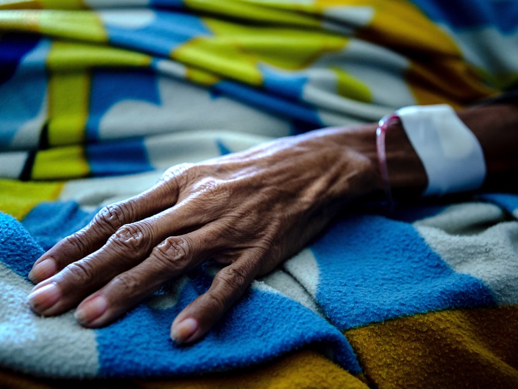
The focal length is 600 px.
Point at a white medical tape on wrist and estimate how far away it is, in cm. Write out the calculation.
Location: (444, 148)
Endpoints: (415, 106), (472, 189)
Apparent size = sqrt((472 - 415)^2 + (189 - 106)^2) = 101 px
Actual size ≈ 5.8 cm
Distance from the camera = focal length * actual size / apparent size = 600 * 5.8 / 101 = 34.5 cm
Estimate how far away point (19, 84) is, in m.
0.339
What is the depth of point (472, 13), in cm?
39.2
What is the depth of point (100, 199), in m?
0.324
